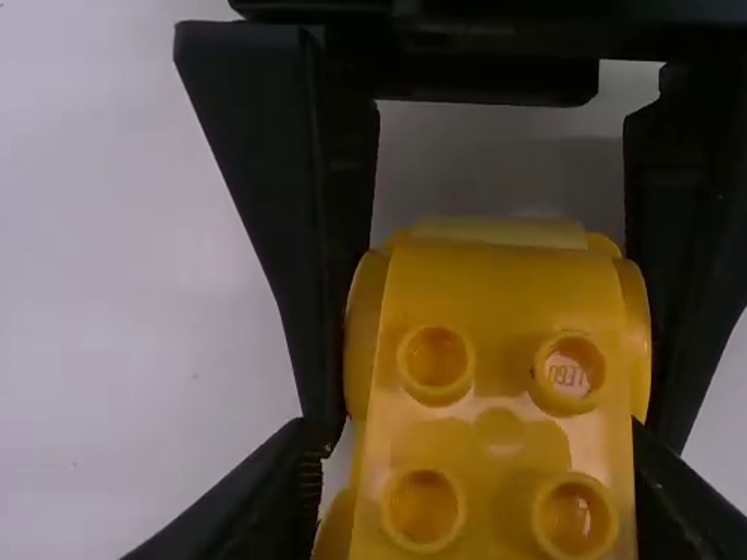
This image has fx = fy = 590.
Operator: How far off is the yellow block near (x=505, y=433) from the hand's fingertips?
Robot: About 27 millimetres
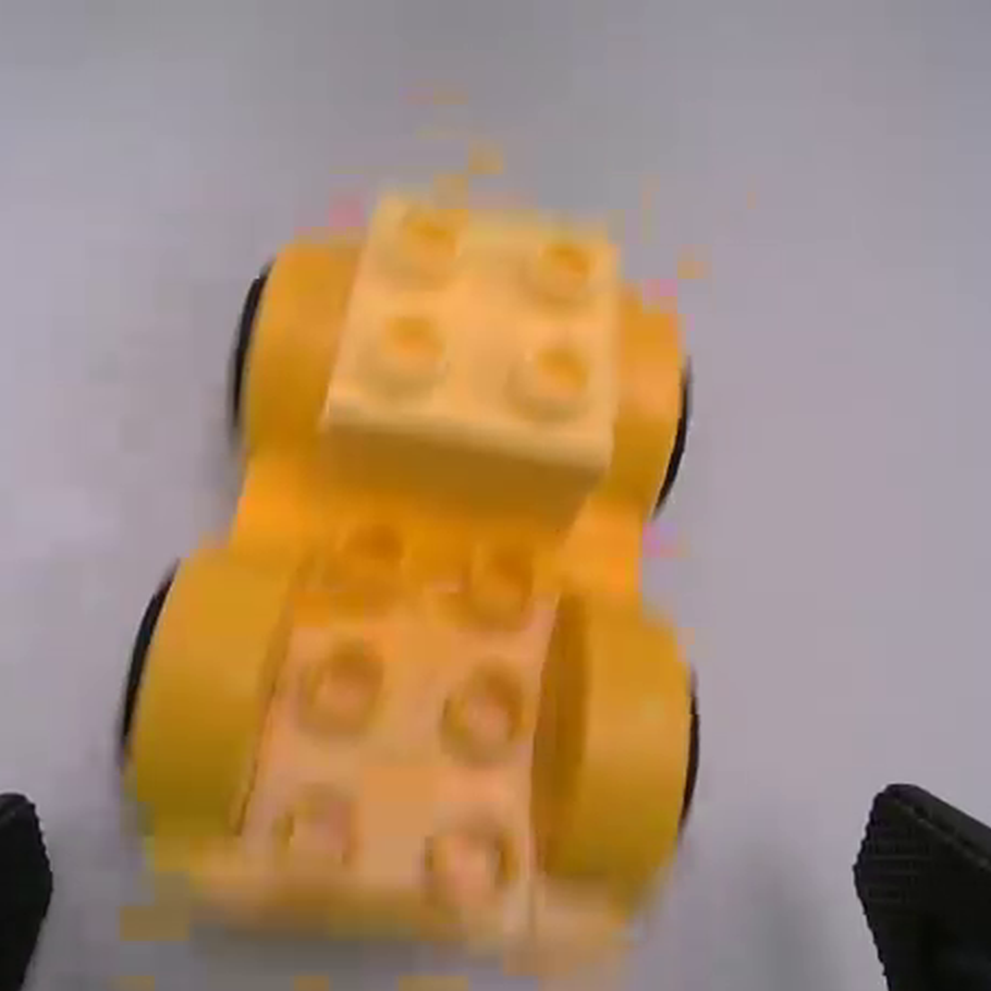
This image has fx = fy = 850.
Operator: How far off is the paler yellow block near (x=478, y=336) from the hand's fingertips?
Robot: About 57 millimetres
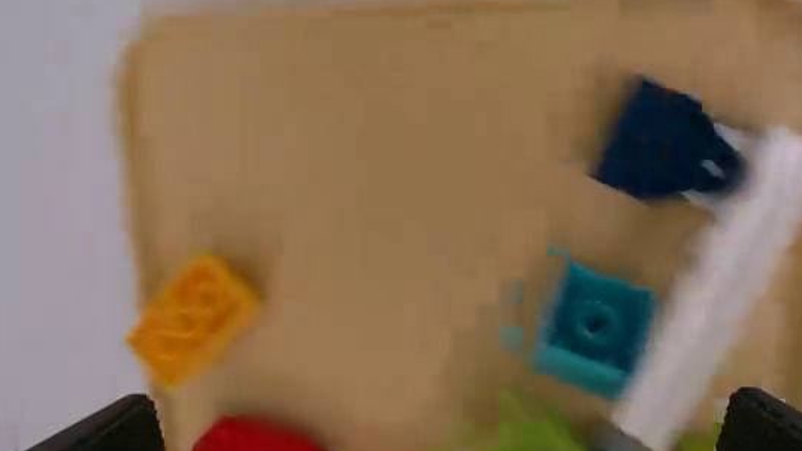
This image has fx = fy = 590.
Operator: How far off is the orange brick near (x=194, y=320) from the hand's fingertips?
Robot: About 185 millimetres
